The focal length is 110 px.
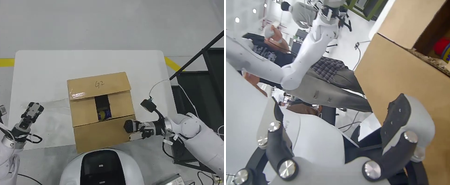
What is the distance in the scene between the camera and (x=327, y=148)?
13.73 inches

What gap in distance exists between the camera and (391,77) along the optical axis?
0.649 feet

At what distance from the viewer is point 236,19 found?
3770 millimetres

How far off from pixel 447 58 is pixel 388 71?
0.381 ft

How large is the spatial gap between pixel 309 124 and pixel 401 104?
1.067 feet

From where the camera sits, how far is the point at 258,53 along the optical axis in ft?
2.179

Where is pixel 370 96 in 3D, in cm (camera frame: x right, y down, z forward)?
(6.4, 0.8, 23.6)

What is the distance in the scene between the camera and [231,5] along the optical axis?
3.331 metres

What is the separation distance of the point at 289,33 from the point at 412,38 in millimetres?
5736

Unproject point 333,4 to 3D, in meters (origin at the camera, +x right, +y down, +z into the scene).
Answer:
(-0.015, -0.277, 0.343)

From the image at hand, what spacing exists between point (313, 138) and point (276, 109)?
0.273 meters

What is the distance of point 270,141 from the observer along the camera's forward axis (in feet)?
0.230

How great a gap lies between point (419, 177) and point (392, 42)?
0.219m

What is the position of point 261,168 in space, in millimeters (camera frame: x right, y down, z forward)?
(-50, 50, 70)

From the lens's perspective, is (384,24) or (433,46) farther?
(433,46)

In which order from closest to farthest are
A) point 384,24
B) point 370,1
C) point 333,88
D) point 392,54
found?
1. point 392,54
2. point 384,24
3. point 333,88
4. point 370,1

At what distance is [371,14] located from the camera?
58.12 inches

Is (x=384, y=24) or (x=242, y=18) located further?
(x=242, y=18)

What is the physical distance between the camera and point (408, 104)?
8.3 centimetres

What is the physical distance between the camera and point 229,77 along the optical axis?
260 mm

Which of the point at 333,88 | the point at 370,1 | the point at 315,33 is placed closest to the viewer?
the point at 315,33

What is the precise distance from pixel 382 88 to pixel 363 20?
2.211 meters

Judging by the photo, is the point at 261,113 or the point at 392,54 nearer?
the point at 392,54
